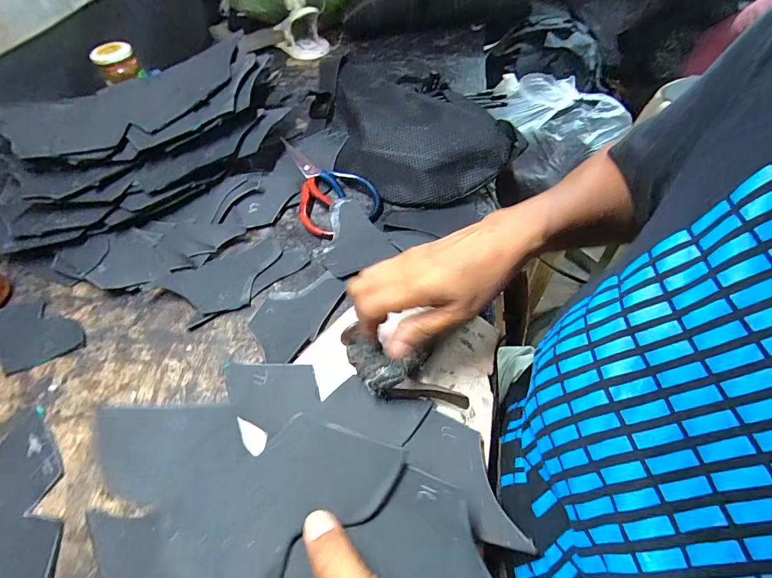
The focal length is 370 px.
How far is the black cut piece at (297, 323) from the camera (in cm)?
39.9
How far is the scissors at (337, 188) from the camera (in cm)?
50.6
